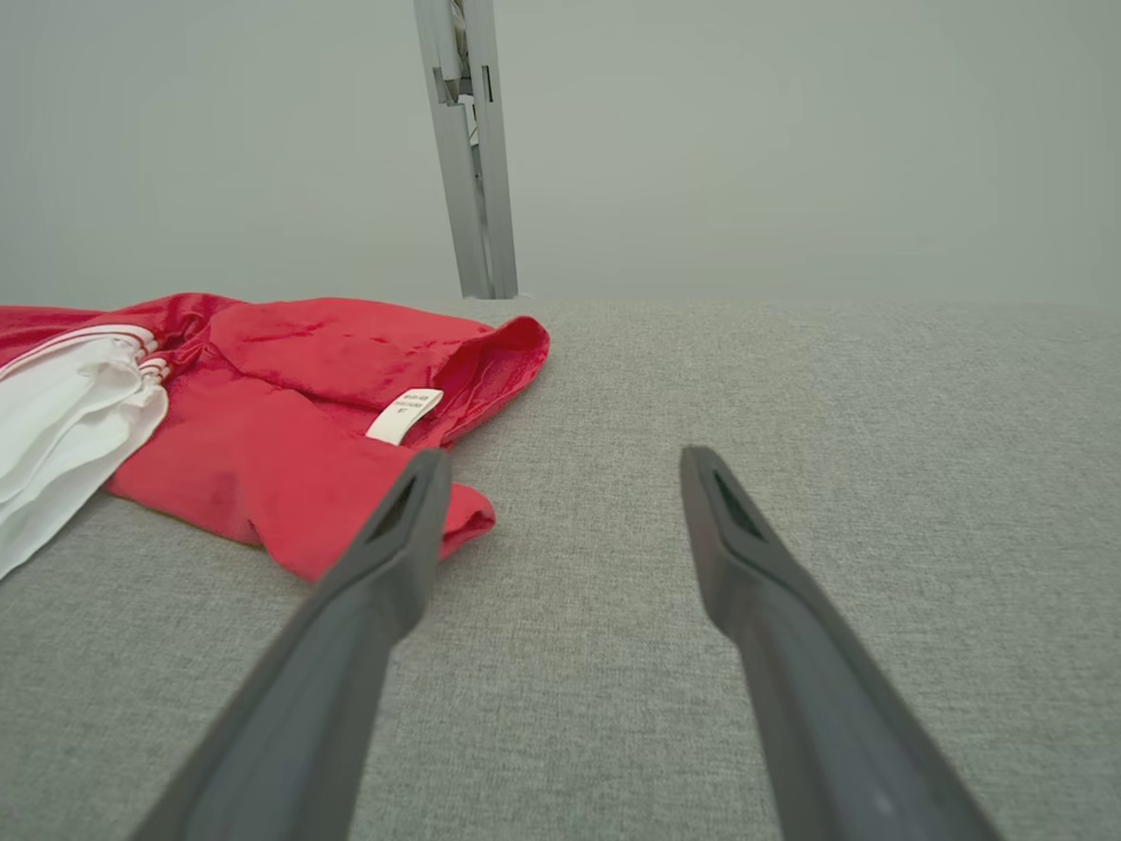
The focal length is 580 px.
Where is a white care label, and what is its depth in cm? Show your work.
Pixel: (416, 401)
Edges: (379, 439), (428, 389)
Apparent size = sqrt((428 - 379)^2 + (439 - 389)^2) = 70 px
Real size: about 3.1 cm
Depth = focal length * real size / apparent size = 580 * 3.1 / 70 = 25.7 cm
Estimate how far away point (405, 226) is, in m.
0.731
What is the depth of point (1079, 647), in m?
0.178
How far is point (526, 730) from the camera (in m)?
0.169
